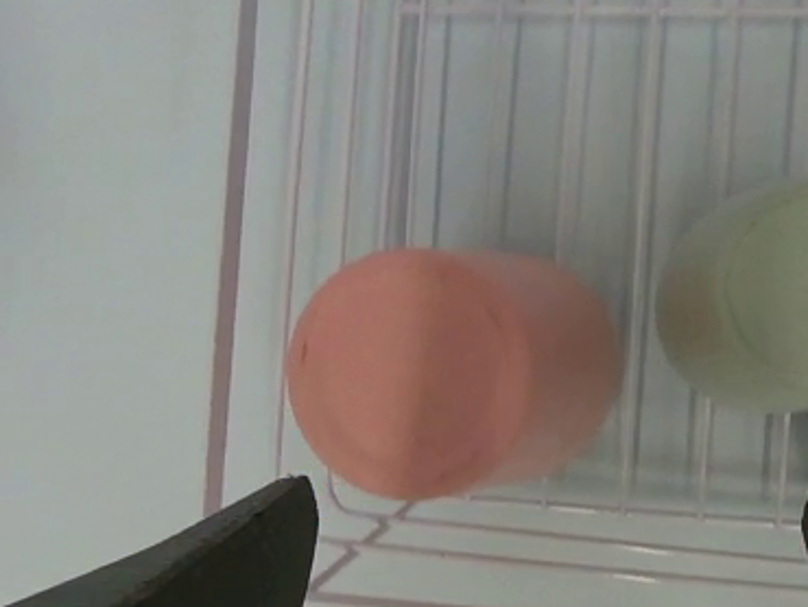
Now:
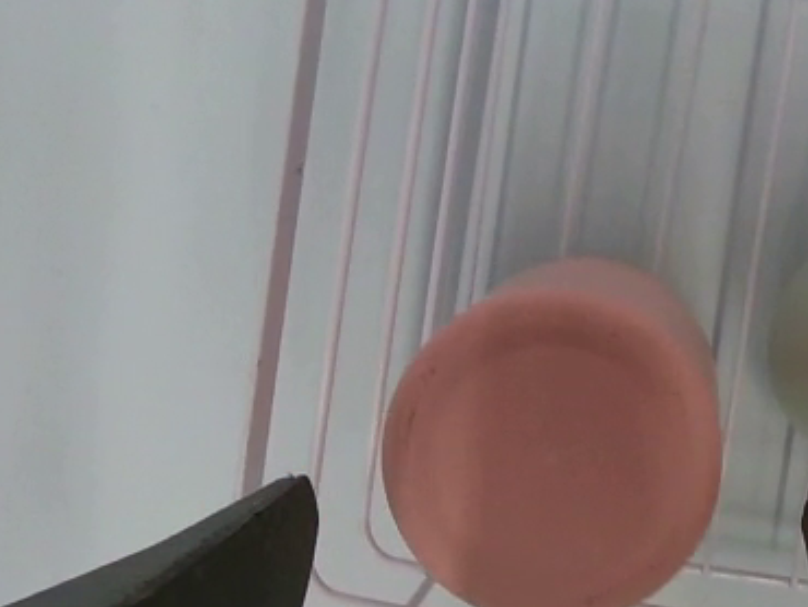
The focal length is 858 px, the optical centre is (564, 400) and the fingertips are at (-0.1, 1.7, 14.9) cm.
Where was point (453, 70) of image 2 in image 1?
[387, 112]
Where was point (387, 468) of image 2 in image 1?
[290, 396]
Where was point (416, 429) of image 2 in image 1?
[307, 363]
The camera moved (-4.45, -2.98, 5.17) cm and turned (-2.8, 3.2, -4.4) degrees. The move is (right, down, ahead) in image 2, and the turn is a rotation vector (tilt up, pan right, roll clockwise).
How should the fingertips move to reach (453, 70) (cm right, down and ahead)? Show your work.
Same point in image 1: (387, 112)
Lens distortion: small
With the camera's turn undone = (387, 112) rotated by (2.8, -3.2, 4.4) degrees = (358, 45)
Shift in x = 358 - 453 = -95 px
Pixels from centre = 358 - 564 = -206 px
Depth = (focal length * move right - pixels from centre * move ahead) / shift = (858 * (-4.45) - (-206) * 5.17) / (-95) = (-3818.1 - (-1065.02)) / (-95) = -2753.08 / (-95) = 29.0 cm
Right of the camera = (x - centre x) * depth / focal length = (453 - 564) * 29.0 / 858 = -3.8 cm
Down from the camera = (y - centre y) * depth / focal length = (70 - 400) * 29.0 / 858 = -11.2 cm
From the fingertips = (right, down, depth) - fingertips = (-3.8, -11.2, 29.0) - (-0.1, 1.7, 14.9) = (-3.7, -12.9, 14.1) cm
Between the fingers? no
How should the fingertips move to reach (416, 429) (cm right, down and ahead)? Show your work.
Same point in image 1: (307, 363)
Lens distortion: small
With the camera's turn undone = (307, 363) rotated by (2.8, -3.2, 4.4) degrees = (258, 298)
Shift in x = 258 - 416 = -158 px
Pixels from centre = 258 - 564 = -306 px
Depth = (focal length * move right - pixels from centre * move ahead) / shift = (858 * (-4.45) - (-306) * 5.17) / (-158) = (-3818.1 - (-1582.02)) / (-158) = -2236.08 / (-158) = 14.2 cm
Right of the camera = (x - centre x) * depth / focal length = (416 - 564) * 14.2 / 858 = -2.4 cm
Down from the camera = (y - centre y) * depth / focal length = (429 - 400) * 14.2 / 858 = 0.5 cm
From the fingertips = (right, down, depth) - fingertips = (-2.4, 0.5, 14.2) - (-0.1, 1.7, 14.9) = (-2.3, -1.2, -0.7) cm
Between the fingers? maybe
